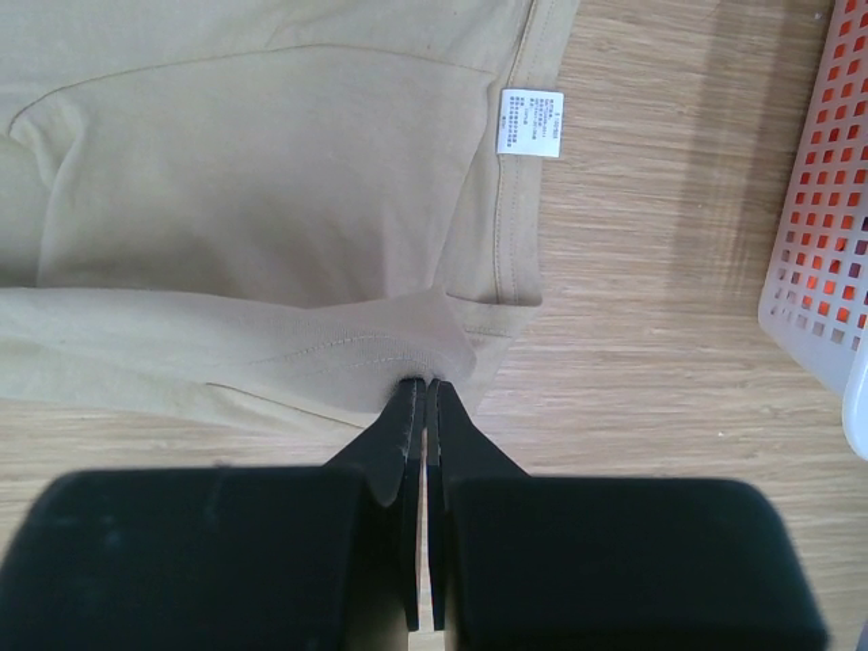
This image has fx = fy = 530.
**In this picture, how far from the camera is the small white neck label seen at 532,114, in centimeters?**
The small white neck label seen at 532,114 sits about 26.2 centimeters away.

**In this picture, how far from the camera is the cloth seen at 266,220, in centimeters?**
The cloth seen at 266,220 sits about 25.4 centimeters away.

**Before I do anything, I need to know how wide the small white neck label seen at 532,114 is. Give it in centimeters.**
Probably around 3.1 centimeters.

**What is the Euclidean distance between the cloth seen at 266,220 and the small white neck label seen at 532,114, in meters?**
They're about 0.140 meters apart.

